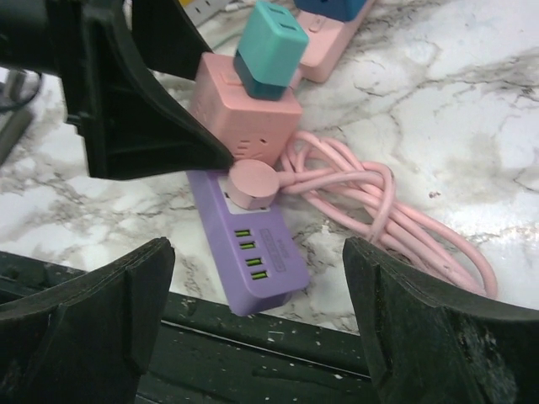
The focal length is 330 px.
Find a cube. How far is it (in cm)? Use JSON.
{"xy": [255, 130], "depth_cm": 22.2}
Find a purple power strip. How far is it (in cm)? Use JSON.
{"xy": [258, 261], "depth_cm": 21.8}
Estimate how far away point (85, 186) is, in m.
0.374
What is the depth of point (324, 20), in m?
0.270
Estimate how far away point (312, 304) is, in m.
0.251
